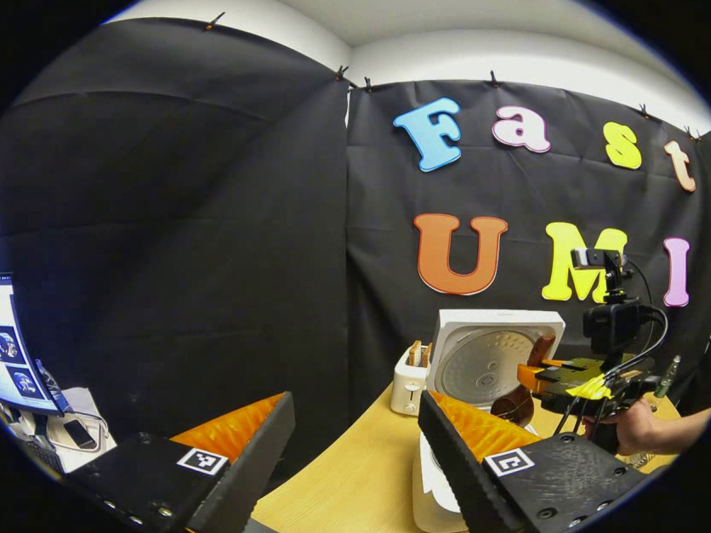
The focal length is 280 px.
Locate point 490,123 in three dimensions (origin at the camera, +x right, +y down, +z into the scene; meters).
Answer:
(0.466, -0.582, 0.748)

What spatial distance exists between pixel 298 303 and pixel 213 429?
0.70m

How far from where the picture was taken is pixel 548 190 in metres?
0.69

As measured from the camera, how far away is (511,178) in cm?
74.6

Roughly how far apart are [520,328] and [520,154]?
0.73m

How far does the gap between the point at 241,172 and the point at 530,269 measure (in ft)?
2.94

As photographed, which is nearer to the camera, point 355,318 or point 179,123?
point 179,123

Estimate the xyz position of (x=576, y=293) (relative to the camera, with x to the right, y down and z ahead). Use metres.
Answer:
(0.710, 0.092, 0.658)

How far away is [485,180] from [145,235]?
0.97m

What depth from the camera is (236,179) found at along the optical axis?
1.975 ft

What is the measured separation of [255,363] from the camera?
0.66 metres

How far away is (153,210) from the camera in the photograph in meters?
0.45

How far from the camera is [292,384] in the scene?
74.8 cm

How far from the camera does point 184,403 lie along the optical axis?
19.29 inches

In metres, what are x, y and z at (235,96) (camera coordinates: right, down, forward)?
(-0.325, -0.517, 0.534)

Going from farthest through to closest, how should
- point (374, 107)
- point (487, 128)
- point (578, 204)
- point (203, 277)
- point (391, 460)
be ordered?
1. point (374, 107)
2. point (487, 128)
3. point (578, 204)
4. point (203, 277)
5. point (391, 460)

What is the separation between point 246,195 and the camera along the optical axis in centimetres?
63.2

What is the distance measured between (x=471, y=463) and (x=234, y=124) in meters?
0.79

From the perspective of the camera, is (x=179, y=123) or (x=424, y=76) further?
(x=424, y=76)

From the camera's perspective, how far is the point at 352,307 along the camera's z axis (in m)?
0.95

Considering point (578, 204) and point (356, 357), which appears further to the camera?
point (356, 357)

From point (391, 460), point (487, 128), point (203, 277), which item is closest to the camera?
point (391, 460)

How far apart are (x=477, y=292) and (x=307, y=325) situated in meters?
0.55
